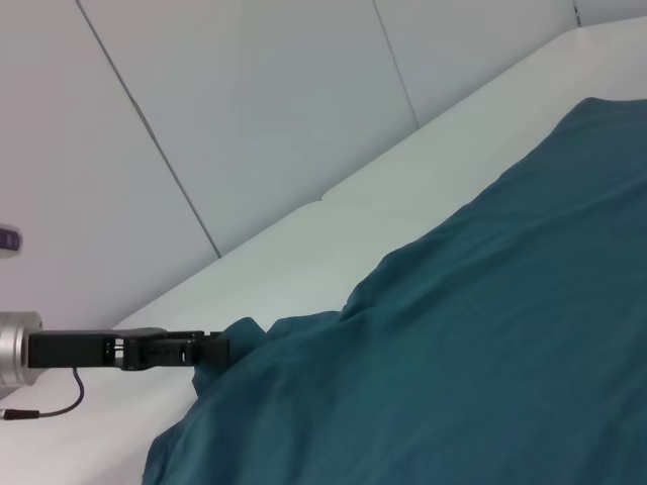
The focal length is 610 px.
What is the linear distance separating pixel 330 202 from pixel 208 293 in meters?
0.211

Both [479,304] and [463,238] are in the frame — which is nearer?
[479,304]

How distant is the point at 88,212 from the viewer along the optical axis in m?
0.746

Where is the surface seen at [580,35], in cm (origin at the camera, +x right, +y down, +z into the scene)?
(41.5, -34.6, 102.1)

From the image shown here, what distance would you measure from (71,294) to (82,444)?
25.6 cm

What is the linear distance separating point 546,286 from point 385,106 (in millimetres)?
530

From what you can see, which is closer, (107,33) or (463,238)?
(463,238)

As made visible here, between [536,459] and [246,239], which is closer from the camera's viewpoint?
[536,459]

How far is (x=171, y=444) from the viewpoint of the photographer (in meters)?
0.470

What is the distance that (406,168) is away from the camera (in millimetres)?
827

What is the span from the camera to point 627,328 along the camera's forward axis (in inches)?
15.39

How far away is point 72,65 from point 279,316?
0.380 m

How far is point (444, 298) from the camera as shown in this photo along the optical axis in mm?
506

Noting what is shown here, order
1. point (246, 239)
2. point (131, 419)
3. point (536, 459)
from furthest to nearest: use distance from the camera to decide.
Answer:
point (246, 239)
point (131, 419)
point (536, 459)

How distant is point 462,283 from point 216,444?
0.234 metres

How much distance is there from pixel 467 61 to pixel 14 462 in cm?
82.9

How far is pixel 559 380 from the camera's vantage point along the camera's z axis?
0.376 m

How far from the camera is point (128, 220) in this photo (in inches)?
30.42

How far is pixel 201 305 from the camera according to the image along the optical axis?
71.4 cm

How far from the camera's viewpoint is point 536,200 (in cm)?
59.1

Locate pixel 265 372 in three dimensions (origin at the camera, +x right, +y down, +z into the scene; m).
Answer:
(-0.050, 0.101, 0.484)

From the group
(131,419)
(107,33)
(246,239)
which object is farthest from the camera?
(246,239)

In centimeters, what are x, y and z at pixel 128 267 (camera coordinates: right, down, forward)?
(-25.5, 2.8, 78.5)
